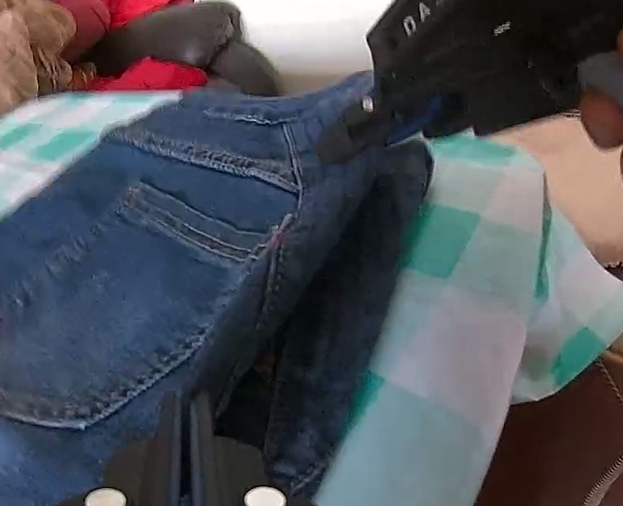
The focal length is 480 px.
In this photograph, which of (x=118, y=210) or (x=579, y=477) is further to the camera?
(x=579, y=477)

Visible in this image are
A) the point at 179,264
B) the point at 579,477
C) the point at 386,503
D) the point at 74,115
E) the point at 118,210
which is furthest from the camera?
the point at 579,477

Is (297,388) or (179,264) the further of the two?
(179,264)

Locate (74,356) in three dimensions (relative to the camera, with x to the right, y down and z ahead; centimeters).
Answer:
(-9.0, 3.9, 16.6)

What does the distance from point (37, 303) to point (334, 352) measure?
0.13m

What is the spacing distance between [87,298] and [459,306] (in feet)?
0.53

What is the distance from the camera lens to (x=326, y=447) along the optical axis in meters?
0.15

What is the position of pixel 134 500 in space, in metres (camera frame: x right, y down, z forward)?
(-0.030, 0.045, 0.074)

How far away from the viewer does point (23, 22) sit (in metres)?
0.71

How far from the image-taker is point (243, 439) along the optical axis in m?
0.16

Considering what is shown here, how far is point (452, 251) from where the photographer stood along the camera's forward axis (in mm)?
229

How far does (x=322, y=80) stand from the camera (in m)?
1.07

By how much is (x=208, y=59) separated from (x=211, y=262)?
0.90 metres

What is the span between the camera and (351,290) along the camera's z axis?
201mm

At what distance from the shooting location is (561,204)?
482 millimetres

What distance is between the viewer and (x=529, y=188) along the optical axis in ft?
0.86

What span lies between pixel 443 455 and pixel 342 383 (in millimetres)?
47

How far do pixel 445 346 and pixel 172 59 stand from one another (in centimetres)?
96.6

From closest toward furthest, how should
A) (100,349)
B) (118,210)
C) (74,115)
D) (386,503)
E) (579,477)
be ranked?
(386,503) → (100,349) → (118,210) → (74,115) → (579,477)

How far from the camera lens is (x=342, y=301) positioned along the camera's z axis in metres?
0.20

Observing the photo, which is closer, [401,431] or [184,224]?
[401,431]

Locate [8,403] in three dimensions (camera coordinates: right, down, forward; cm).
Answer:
(-11.1, 5.6, 14.7)

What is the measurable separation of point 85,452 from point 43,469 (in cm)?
1.6
